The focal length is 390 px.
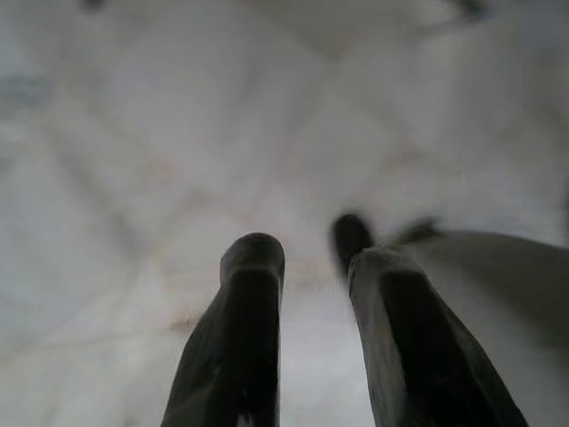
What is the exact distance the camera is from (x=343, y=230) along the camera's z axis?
65.0cm

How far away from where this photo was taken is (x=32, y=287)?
74.5 centimetres

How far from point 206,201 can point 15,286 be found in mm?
428

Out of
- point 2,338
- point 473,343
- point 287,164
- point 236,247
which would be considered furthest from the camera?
point 2,338

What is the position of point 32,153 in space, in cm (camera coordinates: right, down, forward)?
(-47.6, -11.4, 72.6)

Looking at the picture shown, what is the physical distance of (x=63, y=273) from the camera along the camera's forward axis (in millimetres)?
734

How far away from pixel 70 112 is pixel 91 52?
0.117 metres

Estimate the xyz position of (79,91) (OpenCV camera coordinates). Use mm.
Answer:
(-382, -227, 715)

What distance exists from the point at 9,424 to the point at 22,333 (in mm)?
196

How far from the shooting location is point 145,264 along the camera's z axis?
701 millimetres

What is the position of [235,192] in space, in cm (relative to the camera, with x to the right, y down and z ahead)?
(-8.4, -3.7, 66.9)

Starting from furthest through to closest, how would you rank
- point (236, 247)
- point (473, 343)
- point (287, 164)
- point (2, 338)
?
point (2, 338) → point (287, 164) → point (236, 247) → point (473, 343)

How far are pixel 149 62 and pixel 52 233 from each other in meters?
0.371

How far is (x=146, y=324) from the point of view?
71.4cm

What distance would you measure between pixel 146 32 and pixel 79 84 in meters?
0.159

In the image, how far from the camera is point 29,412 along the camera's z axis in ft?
2.532

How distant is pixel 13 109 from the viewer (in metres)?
0.727

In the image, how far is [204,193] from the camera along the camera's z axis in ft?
2.216

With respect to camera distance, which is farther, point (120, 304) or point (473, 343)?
point (120, 304)

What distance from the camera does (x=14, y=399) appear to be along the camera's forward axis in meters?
0.771

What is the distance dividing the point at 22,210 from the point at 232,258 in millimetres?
810

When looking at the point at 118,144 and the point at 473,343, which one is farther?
the point at 118,144

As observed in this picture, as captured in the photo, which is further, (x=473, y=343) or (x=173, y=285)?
(x=173, y=285)
